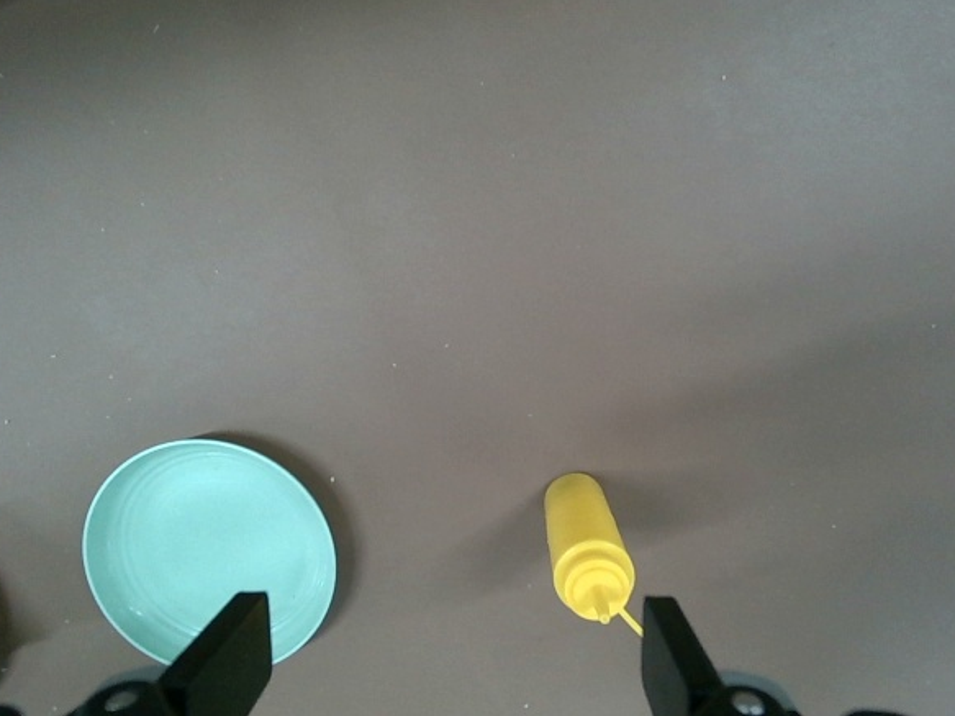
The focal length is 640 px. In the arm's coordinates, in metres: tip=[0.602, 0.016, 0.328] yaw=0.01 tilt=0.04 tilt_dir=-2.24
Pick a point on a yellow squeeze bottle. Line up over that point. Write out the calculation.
Yellow squeeze bottle: pixel (592, 566)
Where the gripper would land: (496, 393)
Gap right in the image ~ 0.057 m
Gap up in the image ~ -0.075 m
Image right, in the arm's axes = (cos(yaw), sin(yaw)) = (cos(0.01), sin(0.01)) = (1.000, 0.010)
Image up, in the arm's axes = (-sin(yaw), cos(yaw)) = (-0.010, 1.000)
Move = gap right * image right + gap up * image up = 0.057 * (1.000, 0.010) + (-0.075) * (-0.010, 1.000) = (0.058, -0.074) m
Target = tip + move = (0.602, 0.016) + (0.058, -0.074) = (0.660, -0.058) m
Length of the move = sqrt(0.058**2 + (-0.074)**2) = 0.094 m
Lined up before the move (within 0.02 m)? 0.094 >= 0.02, so no
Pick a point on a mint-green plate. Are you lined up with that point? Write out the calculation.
Mint-green plate: pixel (199, 523)
Where the gripper would land: (496, 393)
Gap right in the image ~ -0.241 m
Gap up in the image ~ -0.102 m
Image right, in the arm's axes = (cos(yaw), sin(yaw)) = (cos(0.01), sin(0.01)) = (1.000, 0.010)
Image up, in the arm's axes = (-sin(yaw), cos(yaw)) = (-0.010, 1.000)
Move = gap right * image right + gap up * image up = -0.241 * (1.000, 0.010) + (-0.102) * (-0.010, 1.000) = (-0.240, -0.104) m
Target = tip + move = (0.602, 0.016) + (-0.240, -0.104) = (0.362, -0.088) m
Length of the move = sqrt((-0.240)**2 + (-0.104)**2) = 0.262 m
Lined up (within 0.02 m)? 0.262 >= 0.02, so no
